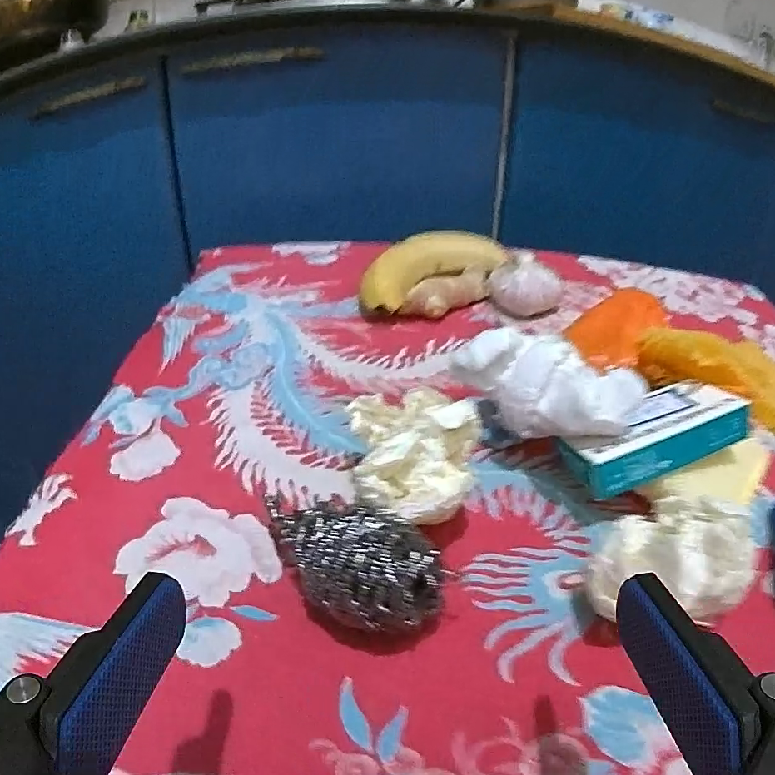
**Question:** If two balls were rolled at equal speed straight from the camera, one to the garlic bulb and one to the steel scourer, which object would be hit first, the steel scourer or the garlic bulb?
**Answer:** the steel scourer

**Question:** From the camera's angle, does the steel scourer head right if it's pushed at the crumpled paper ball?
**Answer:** yes

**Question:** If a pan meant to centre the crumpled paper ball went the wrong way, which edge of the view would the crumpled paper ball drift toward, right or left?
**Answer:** right

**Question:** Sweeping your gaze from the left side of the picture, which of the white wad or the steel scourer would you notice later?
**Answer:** the white wad

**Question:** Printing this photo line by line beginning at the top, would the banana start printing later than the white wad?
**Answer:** no

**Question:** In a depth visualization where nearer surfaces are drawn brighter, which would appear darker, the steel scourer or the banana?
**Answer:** the banana

